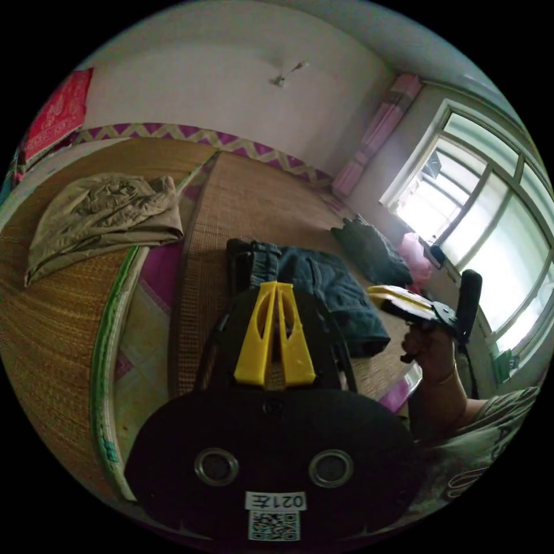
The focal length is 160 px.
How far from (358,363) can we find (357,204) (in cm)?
187.1

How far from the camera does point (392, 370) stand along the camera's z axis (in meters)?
0.379

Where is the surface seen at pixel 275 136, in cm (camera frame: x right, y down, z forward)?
(-6.0, -162.8, 138.4)

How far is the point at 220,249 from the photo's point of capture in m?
0.393

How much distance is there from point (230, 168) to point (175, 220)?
0.870 m

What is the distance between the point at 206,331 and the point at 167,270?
0.551ft

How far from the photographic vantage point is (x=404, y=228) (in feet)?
4.188

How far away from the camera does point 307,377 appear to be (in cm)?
6.1

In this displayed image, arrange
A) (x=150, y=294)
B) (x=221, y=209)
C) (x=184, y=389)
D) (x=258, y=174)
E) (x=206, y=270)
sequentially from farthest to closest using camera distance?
(x=258, y=174) > (x=221, y=209) > (x=206, y=270) > (x=150, y=294) > (x=184, y=389)

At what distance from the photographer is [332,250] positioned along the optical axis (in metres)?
0.692

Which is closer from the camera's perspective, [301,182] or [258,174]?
[258,174]

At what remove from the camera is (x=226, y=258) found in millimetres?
385

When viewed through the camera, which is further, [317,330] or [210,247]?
[210,247]

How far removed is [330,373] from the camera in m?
0.062

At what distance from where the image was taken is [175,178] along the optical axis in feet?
1.750

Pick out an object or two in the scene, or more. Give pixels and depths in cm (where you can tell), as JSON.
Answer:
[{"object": "woven mat", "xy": [242, 196], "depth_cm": 67.3}, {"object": "folded blue jeans", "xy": [329, 288]}]

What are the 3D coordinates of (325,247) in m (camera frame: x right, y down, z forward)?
(0.196, -0.153, 0.687)

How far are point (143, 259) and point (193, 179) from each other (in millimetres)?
568
